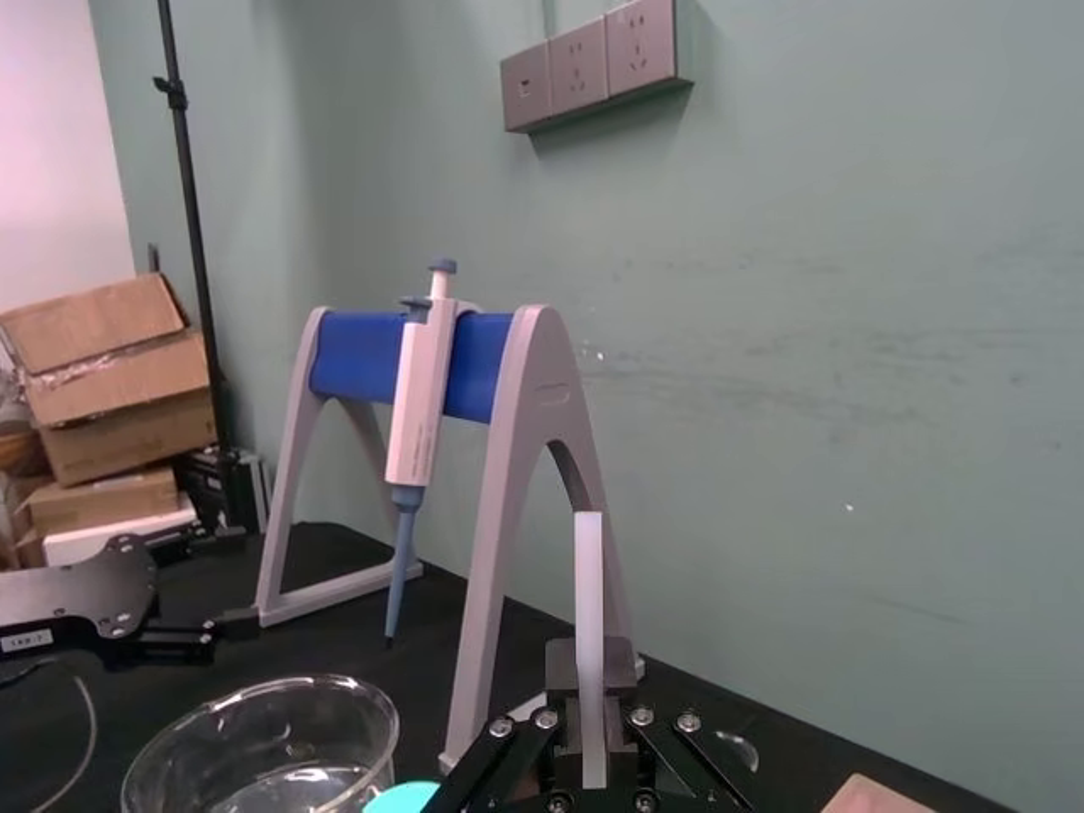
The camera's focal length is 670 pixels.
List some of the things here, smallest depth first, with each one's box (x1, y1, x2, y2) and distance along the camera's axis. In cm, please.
- clear glass beaker: [122, 676, 400, 813]; 28.8 cm
- wall power socket: [501, 0, 694, 132]; 68.6 cm
- cardboard box: [25, 469, 178, 537]; 149.4 cm
- cardboard box: [0, 274, 186, 374]; 149.9 cm
- cardboard box: [41, 390, 215, 486]; 160.9 cm
- cardboard box: [25, 332, 208, 427]; 162.1 cm

